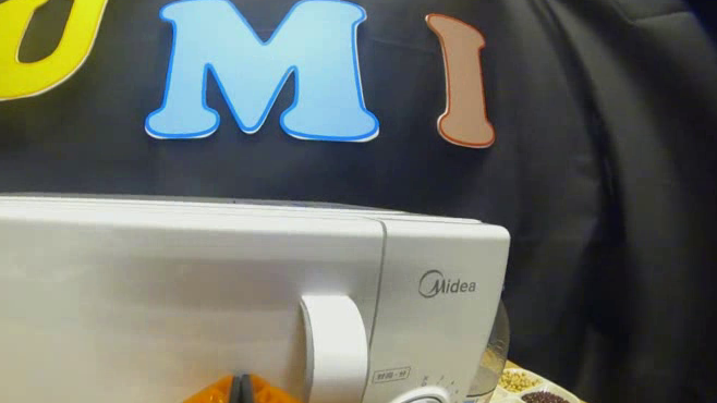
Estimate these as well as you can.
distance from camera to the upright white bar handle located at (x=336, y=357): 11.7 cm
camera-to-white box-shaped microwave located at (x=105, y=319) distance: 10.4 cm
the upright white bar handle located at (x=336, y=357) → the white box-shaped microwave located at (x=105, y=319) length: 9.1 cm
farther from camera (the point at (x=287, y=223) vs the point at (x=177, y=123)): The point at (x=177, y=123)
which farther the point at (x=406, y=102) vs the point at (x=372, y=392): The point at (x=406, y=102)
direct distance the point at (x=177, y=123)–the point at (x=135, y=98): 8.2 cm
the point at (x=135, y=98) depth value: 42.2 cm
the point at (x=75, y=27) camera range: 38.6 cm
